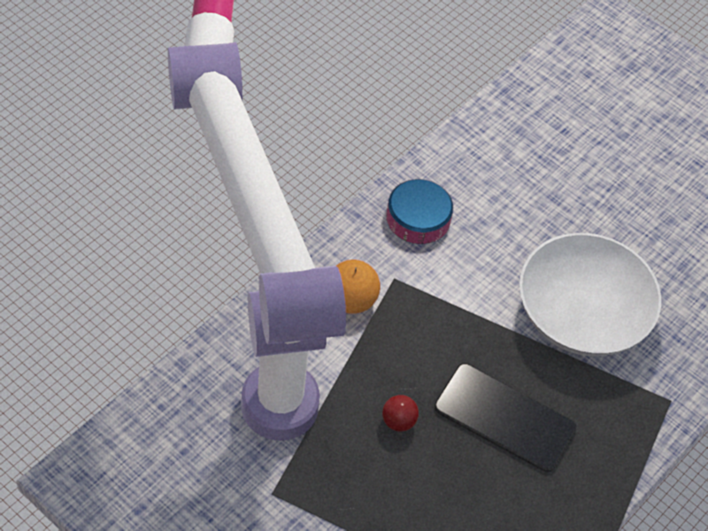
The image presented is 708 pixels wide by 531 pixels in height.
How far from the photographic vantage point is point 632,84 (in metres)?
2.122

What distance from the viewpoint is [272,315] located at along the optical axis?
4.744ft

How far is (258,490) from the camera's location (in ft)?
5.671

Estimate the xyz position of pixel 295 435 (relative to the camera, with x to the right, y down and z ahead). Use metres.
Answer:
(-0.069, 0.199, 1.759)

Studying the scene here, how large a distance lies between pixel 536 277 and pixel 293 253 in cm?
49.6

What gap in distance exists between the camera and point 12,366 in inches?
99.43

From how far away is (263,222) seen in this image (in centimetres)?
151.8

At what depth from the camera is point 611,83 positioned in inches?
83.47

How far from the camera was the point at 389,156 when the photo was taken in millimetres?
2840

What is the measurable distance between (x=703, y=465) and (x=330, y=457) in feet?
3.244

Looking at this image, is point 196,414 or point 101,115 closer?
point 196,414

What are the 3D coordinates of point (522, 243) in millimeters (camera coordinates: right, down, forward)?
(219, -28, 1953)

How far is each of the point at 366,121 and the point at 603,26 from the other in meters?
0.782

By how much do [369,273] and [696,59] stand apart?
0.647m

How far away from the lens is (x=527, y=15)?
3.072 metres

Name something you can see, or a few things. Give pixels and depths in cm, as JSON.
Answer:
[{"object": "ball", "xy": [400, 412], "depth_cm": 175.2}, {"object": "can", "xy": [419, 211], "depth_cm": 192.5}]

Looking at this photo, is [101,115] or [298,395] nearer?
[298,395]

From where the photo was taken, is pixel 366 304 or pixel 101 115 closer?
pixel 366 304
